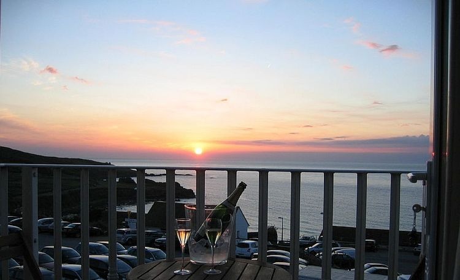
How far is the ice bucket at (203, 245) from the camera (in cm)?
186.4
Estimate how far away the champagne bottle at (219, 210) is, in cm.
186.2
